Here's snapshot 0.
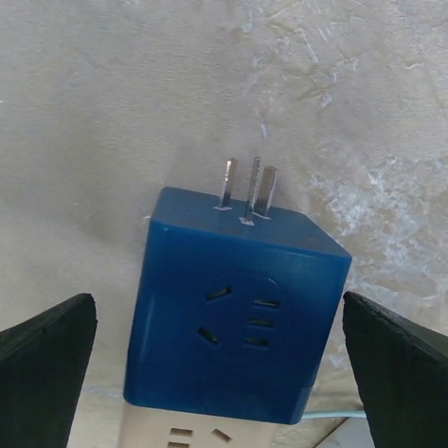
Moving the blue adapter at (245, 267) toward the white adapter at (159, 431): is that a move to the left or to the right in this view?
left
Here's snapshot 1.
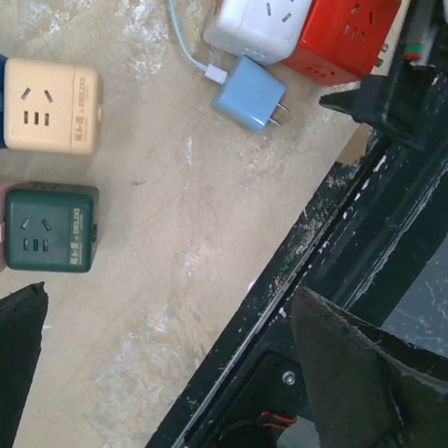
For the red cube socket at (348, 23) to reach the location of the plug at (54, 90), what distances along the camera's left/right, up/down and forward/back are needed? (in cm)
19.3 centimetres left, 5.4 centimetres down, 2.3 centimetres back
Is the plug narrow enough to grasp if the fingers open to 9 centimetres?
yes
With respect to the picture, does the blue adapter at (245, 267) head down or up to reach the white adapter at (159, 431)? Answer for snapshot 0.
down
